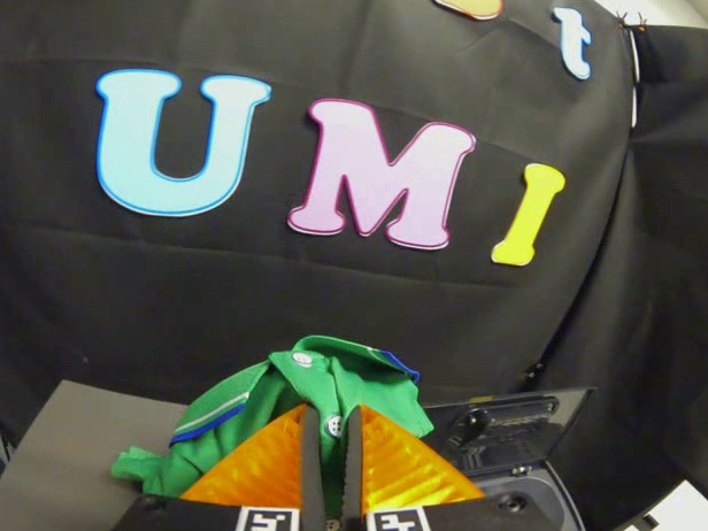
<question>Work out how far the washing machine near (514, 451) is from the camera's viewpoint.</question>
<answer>Looking through the camera, the washing machine near (514, 451) is about 52.8 centimeters away.</answer>
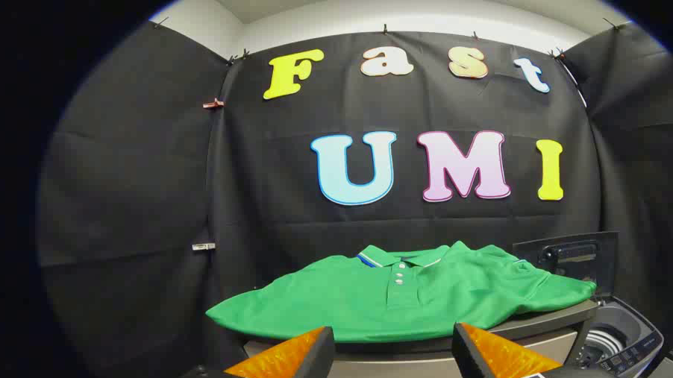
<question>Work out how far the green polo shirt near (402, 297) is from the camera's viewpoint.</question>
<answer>Looking through the camera, the green polo shirt near (402, 297) is about 23.9 centimeters away.</answer>
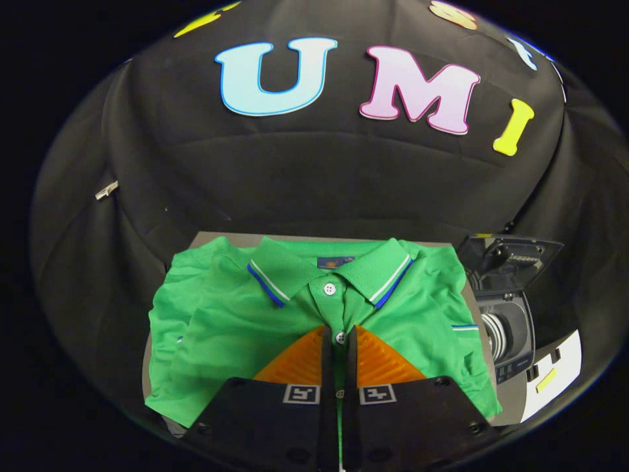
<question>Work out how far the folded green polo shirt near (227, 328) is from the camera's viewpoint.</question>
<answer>Looking through the camera, the folded green polo shirt near (227, 328) is about 16.1 centimeters away.</answer>
